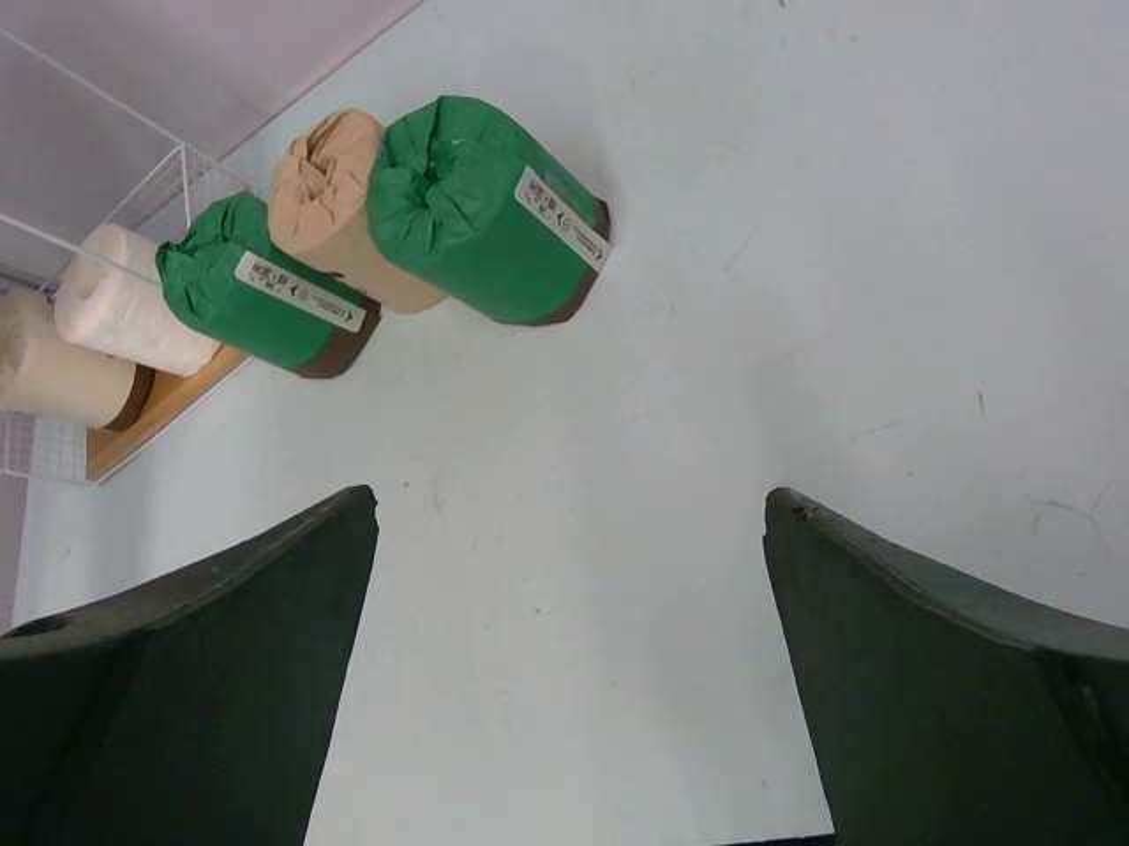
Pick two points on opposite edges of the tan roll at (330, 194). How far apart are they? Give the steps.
Real size ≈ 11.2 cm
Edges: (308, 134), (369, 296)
Size in pixels = √((369 - 308)² + (296 - 134)²) = 173 px
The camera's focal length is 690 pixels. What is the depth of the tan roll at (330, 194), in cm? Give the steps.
Distance = focal length · real size / size in pixels = 690 · 11.2 / 173 = 44.7 cm
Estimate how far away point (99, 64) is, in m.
0.656
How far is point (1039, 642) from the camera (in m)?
0.069
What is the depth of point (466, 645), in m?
0.436
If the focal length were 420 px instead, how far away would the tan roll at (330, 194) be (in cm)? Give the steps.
Distance = focal length · real size / size in pixels = 420 · 11.2 / 173 = 27.2 cm
